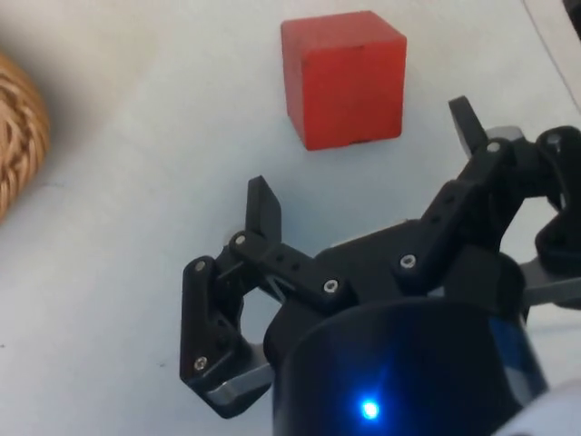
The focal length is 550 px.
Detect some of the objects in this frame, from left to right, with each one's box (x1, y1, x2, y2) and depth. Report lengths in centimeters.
1. brown wicker basket: [0, 54, 50, 220], 22.8 cm
2. red cube: [281, 11, 407, 150], 24.8 cm

